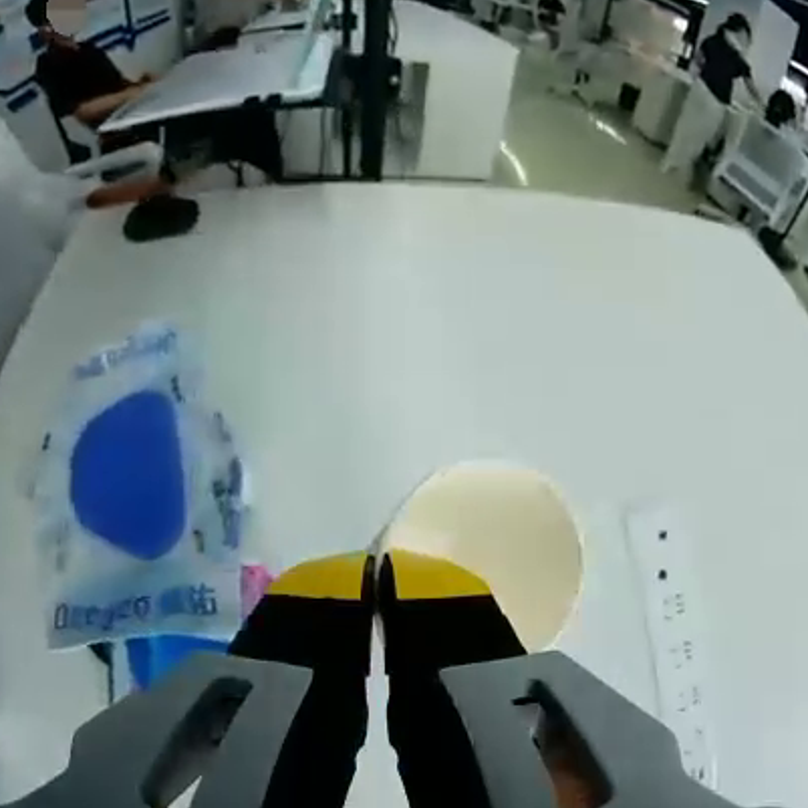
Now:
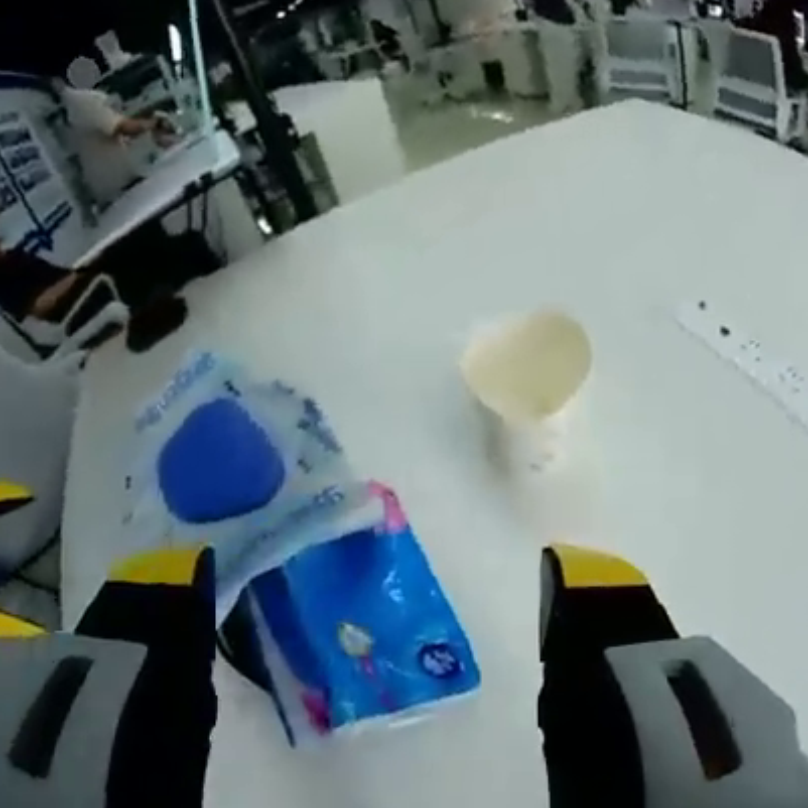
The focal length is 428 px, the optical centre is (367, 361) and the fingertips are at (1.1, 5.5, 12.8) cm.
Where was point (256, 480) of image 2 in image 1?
[155, 526]
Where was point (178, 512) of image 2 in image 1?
[77, 512]
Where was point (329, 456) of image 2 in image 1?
[223, 550]
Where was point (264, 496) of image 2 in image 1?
[156, 549]
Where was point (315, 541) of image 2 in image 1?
[178, 631]
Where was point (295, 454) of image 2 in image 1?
[196, 519]
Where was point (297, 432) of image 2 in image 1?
[209, 495]
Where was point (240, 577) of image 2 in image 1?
[106, 633]
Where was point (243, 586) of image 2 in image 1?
[107, 640]
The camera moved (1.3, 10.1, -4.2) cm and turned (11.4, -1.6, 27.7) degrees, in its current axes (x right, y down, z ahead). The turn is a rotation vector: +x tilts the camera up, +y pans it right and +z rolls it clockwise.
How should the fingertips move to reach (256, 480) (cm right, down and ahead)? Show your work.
In image 1: (155, 526)
Lens distortion: too large to triangulate
Depth by eye ≈ 21.0 cm
Right of the camera ≈ -5.7 cm
Down from the camera ≈ 6.2 cm
Offset = (right, down, depth) - fingertips = (-5.7, 6.2, 21.0) - (1.1, 5.5, 12.8) = (-6.8, 0.7, 8.2) cm
Between the fingers? no
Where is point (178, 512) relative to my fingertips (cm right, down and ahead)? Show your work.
In image 1: (77, 512)
Lens distortion: too large to triangulate
Depth by eye ≈ 20.7 cm
Right of the camera ≈ -10.4 cm
Down from the camera ≈ 8.3 cm
Offset = (right, down, depth) - fingertips = (-10.4, 8.3, 20.7) - (1.1, 5.5, 12.8) = (-11.5, 2.8, 7.9) cm
Between the fingers? no
